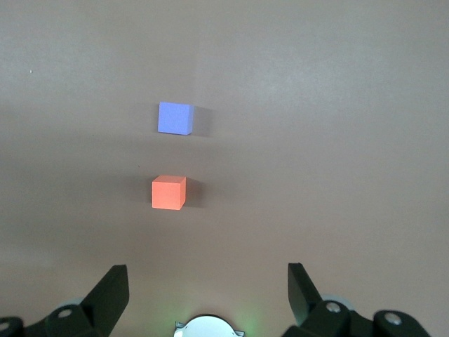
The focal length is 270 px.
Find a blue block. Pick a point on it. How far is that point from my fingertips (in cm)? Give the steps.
Where the fingertips would meet: pixel (208, 268), depth ≈ 16.4 cm
Blue block: pixel (175, 116), depth ≈ 54.9 cm
Ahead = object depth - fingertip depth = 54.9 - 16.4 = 38.5 cm
Right of the fingertips ≈ -9.1 cm
Down from the fingertips ≈ -16.8 cm
Total distance = sqrt(ahead^2 + right^2 + down^2) = sqrt(38.5^2 + (-9.1)^2 + (-16.8)^2) = 43.0 cm
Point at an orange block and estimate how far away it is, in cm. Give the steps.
Location: (169, 187)
Edges: (168, 208), (169, 175)
Size in pixels = sqrt((169 - 168)^2 + (208 - 175)^2) = 33 px
Actual size ≈ 7.4 cm
Distance from the camera = focal length * actual size / size in pixels = 270 * 7.4 / 33 = 60.5 cm
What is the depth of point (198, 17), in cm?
55.8
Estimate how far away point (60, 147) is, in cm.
64.7
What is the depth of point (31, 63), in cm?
60.6
